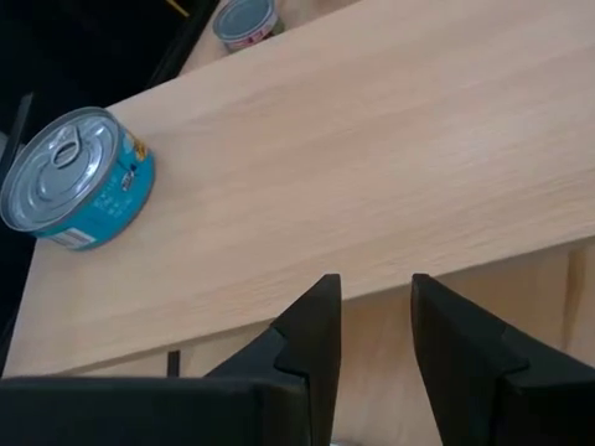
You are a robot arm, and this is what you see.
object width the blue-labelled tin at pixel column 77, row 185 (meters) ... 0.076
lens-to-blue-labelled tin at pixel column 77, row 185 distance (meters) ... 0.222
